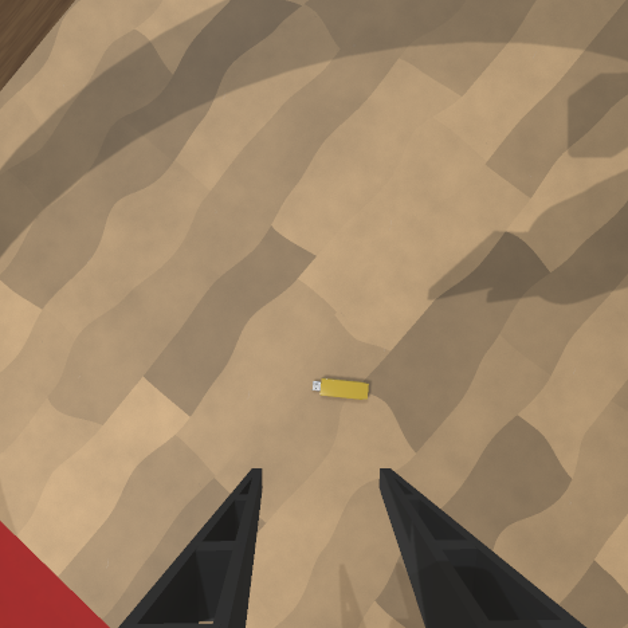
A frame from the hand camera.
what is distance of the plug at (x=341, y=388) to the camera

about 275 millimetres

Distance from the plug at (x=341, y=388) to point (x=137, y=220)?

about 240 millimetres

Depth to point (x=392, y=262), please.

about 292 millimetres

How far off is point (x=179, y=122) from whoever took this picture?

about 308 millimetres

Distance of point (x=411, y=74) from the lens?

about 309 millimetres

